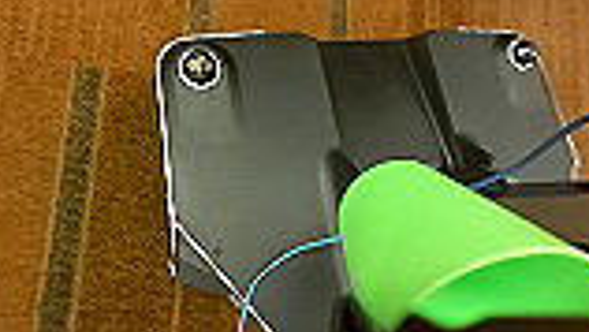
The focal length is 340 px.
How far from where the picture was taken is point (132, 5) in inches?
27.20

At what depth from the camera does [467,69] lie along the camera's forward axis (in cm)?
54.5

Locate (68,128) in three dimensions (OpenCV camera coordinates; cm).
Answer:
(-42.0, -7.0, 63.9)

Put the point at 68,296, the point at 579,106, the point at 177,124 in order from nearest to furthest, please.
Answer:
the point at 177,124 < the point at 68,296 < the point at 579,106

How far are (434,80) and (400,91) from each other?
5.7 cm

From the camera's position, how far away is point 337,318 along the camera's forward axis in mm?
123

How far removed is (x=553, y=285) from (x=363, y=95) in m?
0.420

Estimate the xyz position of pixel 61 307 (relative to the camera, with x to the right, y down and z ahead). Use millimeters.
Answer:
(-409, 250, 604)

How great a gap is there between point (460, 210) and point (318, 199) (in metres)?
0.299

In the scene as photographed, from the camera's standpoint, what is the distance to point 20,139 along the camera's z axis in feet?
2.035

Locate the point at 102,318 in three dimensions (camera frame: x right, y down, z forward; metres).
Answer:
(-0.345, 0.275, 0.616)

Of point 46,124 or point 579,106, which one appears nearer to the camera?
point 46,124

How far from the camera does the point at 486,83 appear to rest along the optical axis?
0.546 meters

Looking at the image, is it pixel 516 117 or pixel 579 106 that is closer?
pixel 516 117

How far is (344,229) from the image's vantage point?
7.12 inches

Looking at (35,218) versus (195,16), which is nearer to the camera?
(35,218)

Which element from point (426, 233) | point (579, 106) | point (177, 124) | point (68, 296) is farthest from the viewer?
point (579, 106)

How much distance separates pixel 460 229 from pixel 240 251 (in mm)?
312

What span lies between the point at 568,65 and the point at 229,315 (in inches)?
45.82

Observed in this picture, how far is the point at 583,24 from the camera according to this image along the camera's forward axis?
102.7cm

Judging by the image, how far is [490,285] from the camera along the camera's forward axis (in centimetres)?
15.1

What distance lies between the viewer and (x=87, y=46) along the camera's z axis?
0.662 meters

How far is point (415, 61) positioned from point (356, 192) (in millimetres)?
443
